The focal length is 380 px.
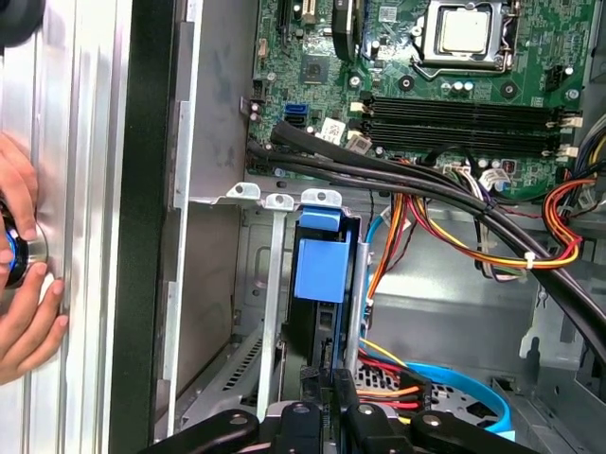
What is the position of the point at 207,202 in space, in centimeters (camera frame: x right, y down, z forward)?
(-4.3, -1.3, 16.8)

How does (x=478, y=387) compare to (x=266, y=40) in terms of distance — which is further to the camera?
(x=266, y=40)

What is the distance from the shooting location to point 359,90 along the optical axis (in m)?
0.29

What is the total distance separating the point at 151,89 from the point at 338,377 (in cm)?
13.4

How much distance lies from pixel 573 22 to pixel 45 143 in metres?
0.45

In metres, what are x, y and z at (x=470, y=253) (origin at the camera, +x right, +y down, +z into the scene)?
(0.097, 0.012, 0.216)

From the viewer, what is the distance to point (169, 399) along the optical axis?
6.56 inches

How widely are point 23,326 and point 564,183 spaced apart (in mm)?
452

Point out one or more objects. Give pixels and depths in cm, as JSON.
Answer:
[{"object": "disk", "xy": [322, 270], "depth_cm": 16.1}]

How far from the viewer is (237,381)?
23.2cm

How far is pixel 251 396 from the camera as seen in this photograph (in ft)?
0.71

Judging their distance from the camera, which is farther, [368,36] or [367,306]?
[368,36]

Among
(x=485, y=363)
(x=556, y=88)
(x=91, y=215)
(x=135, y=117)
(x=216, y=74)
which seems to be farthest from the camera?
(x=91, y=215)

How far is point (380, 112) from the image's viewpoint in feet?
0.93

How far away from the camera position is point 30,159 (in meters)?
0.35

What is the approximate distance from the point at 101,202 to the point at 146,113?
0.773ft

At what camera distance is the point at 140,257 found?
154 mm

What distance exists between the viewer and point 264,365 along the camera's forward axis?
17.2cm
